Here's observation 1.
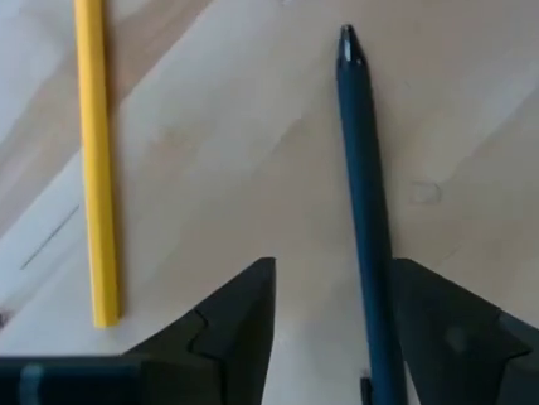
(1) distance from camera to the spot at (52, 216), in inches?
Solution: Roughly 5.2 in
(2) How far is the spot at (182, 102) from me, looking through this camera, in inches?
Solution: Roughly 4.9 in
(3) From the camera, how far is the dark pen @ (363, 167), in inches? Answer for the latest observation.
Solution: Roughly 4.5 in
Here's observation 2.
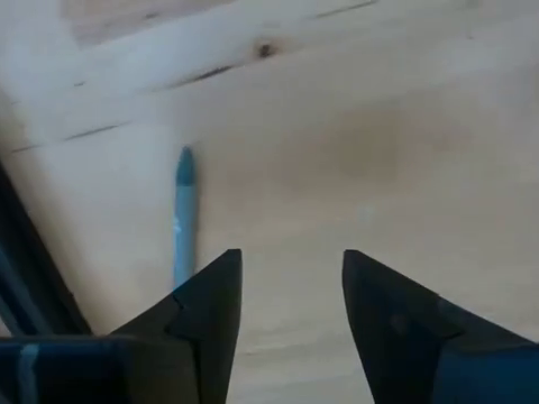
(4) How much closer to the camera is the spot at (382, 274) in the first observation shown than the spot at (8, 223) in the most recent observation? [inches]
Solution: 1.1 in
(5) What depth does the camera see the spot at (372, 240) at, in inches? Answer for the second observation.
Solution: Roughly 6.0 in
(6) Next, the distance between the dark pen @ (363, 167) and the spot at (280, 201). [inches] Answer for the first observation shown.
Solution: Roughly 1.0 in
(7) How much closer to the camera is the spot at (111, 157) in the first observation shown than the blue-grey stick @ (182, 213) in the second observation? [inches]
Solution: 0.9 in
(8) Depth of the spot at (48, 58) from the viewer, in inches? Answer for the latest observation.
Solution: Roughly 5.2 in
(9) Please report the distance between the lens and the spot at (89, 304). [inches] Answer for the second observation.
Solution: Roughly 6.9 in
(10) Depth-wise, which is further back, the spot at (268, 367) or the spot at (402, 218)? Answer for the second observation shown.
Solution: The spot at (268, 367)
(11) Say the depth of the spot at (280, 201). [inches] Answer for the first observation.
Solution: Roughly 4.8 in
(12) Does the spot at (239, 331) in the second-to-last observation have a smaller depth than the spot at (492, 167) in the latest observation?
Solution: Yes
